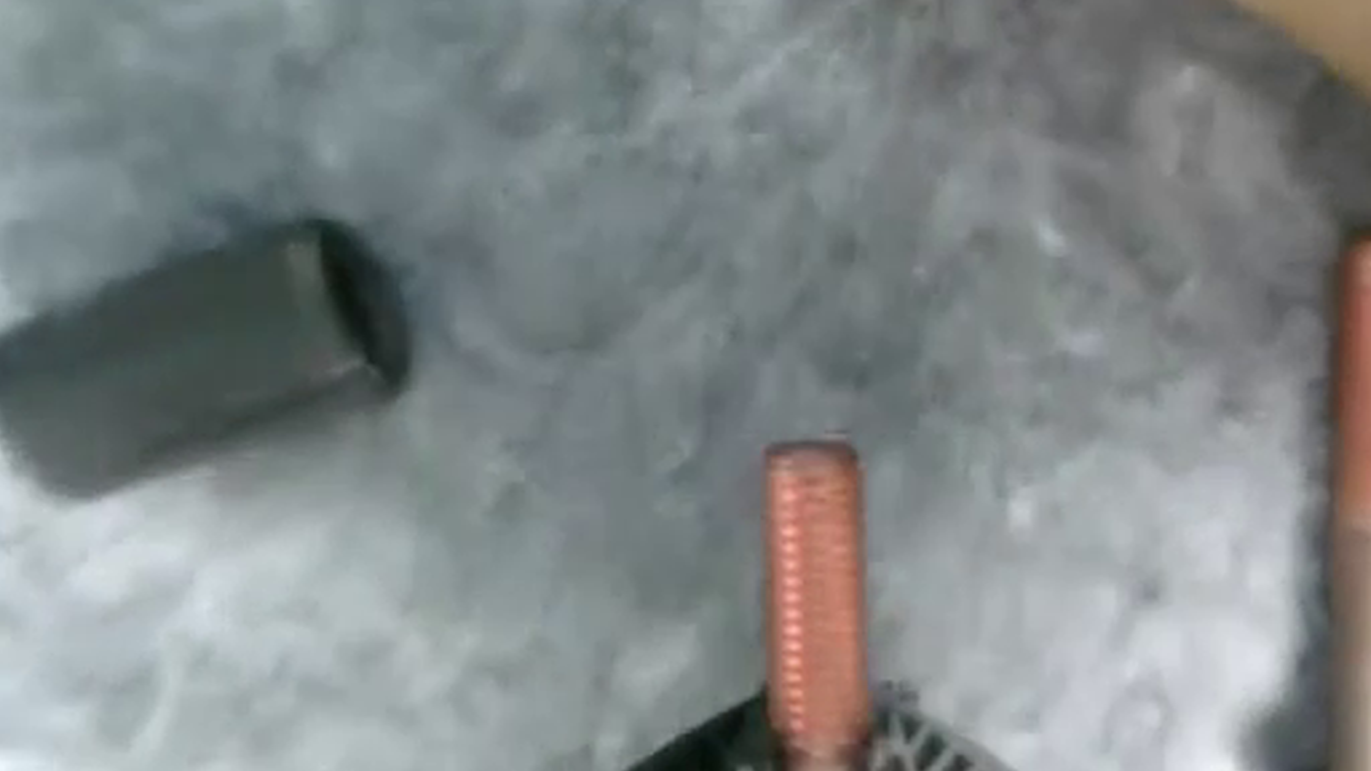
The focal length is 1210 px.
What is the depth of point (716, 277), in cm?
11.5
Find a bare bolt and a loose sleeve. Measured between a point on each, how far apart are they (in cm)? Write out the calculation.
Bare bolt: pixel (818, 550), depth ≈ 11.6 cm
Loose sleeve: pixel (196, 357), depth ≈ 10.8 cm
Gap in the image plane ≈ 5.8 cm
Depth gap = 11.6 − 10.8 = 0.8 cm
Distance = √(gap in the image plane² + depth gap²) = √(5.8² + 0.8²) = 5.9 cm
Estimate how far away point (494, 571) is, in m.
0.12
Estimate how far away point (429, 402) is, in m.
0.12
